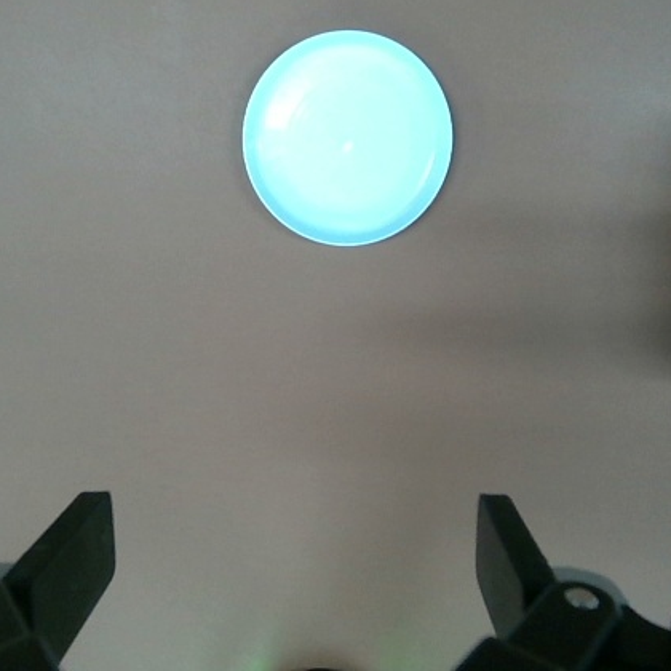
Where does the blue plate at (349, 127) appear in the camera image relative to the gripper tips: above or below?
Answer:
above
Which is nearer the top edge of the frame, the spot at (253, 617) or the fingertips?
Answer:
the fingertips
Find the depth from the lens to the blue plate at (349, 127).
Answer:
554 millimeters
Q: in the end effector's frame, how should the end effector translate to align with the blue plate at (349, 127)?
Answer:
right 23 millimeters and up 177 millimeters
